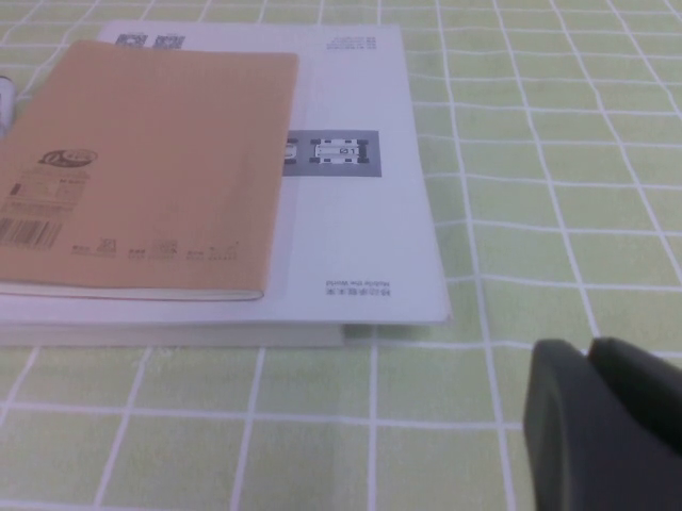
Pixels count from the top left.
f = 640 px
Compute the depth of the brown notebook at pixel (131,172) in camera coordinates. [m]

0.317

